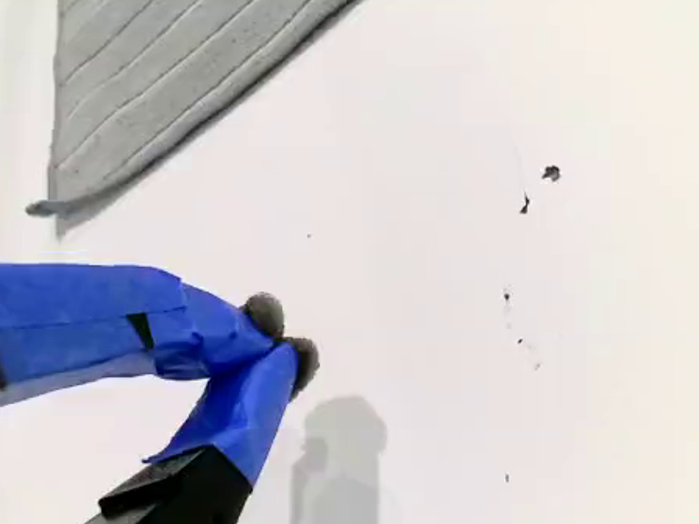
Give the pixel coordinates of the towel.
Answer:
[183, 14]

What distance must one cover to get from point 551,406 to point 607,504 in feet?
0.06

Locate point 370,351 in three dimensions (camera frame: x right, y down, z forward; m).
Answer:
(0.005, 0.020, 0.153)

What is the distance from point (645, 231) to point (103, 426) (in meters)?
0.15

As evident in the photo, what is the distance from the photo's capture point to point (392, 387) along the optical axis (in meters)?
0.15

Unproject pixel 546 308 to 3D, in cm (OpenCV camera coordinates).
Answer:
(3.8, 0.9, 13.4)

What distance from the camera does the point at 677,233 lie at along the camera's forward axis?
0.13m

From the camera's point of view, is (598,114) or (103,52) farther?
(103,52)

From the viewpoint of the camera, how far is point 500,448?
13.1cm

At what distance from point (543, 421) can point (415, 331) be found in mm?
33

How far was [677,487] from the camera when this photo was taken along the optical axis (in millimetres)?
115

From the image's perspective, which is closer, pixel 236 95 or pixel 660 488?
pixel 660 488

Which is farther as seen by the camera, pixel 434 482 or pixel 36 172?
pixel 36 172

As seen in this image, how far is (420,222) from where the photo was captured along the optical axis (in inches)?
6.17

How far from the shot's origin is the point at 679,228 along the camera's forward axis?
0.13 m

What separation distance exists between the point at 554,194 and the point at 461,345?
0.04 meters

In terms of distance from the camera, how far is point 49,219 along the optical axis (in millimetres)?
263

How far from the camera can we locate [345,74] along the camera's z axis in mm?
188
